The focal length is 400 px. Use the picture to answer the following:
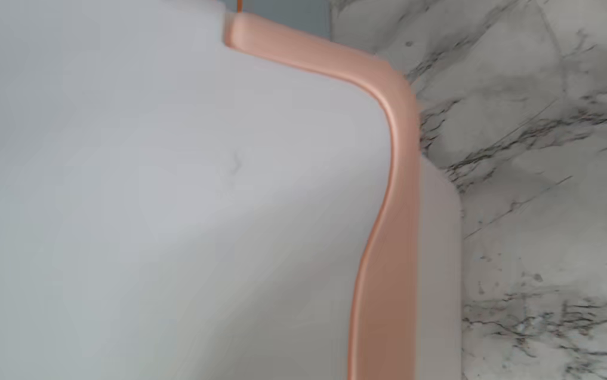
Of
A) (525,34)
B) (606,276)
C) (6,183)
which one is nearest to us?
(6,183)

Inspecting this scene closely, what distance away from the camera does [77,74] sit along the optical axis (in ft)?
0.418

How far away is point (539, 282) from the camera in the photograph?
24.4cm

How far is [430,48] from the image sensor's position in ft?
1.130

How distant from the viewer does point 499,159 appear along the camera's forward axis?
0.282 m

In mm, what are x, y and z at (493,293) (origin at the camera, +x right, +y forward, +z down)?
(133, 261, 67)

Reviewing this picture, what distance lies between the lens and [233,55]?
0.438 ft

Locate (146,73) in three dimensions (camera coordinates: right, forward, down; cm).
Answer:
(-4.6, 13.0, -3.3)

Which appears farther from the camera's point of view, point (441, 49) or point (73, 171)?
point (441, 49)

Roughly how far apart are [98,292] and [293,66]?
8.7 centimetres

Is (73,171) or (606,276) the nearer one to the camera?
(73,171)

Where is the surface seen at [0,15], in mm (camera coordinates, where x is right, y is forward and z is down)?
(-83, 126, -45)

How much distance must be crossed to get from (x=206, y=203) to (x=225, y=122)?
0.024 metres

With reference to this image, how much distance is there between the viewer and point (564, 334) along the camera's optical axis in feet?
0.749

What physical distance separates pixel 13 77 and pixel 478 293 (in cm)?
26.8

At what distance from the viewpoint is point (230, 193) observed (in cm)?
12.9

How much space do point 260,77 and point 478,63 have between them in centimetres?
24.5

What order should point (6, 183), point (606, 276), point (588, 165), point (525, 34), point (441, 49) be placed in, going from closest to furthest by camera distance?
1. point (6, 183)
2. point (606, 276)
3. point (588, 165)
4. point (525, 34)
5. point (441, 49)

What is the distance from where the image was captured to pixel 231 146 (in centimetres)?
13.0

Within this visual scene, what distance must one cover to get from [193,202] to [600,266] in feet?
0.791

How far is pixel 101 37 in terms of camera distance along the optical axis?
0.130m
